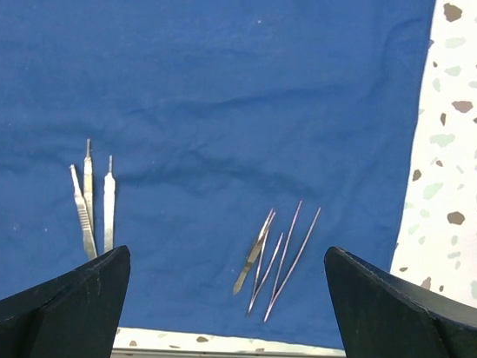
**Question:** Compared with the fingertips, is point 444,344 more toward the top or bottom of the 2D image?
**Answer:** Bottom.

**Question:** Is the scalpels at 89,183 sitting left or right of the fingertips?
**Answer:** Left.

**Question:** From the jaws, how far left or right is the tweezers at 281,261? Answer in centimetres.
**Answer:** 5.5 centimetres right.

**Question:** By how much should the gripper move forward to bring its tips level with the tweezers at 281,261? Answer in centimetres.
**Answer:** 11.0 centimetres.

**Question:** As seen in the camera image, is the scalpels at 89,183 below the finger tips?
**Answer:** No.

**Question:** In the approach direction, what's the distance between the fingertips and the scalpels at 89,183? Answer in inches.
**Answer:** 6.4 inches.

